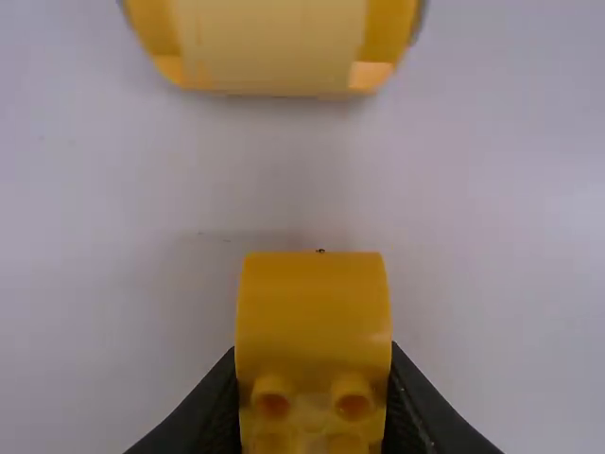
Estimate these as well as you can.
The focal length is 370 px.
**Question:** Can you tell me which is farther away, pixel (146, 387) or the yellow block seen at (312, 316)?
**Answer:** Pixel (146, 387).

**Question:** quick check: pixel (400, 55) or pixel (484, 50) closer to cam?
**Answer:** Pixel (400, 55).

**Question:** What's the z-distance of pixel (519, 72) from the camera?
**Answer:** About 4.0 inches.

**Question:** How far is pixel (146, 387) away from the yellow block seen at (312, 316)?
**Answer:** About 2.7 inches.

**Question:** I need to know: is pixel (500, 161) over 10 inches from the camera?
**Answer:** No.

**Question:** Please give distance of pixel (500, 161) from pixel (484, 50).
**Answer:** About 1.2 inches.

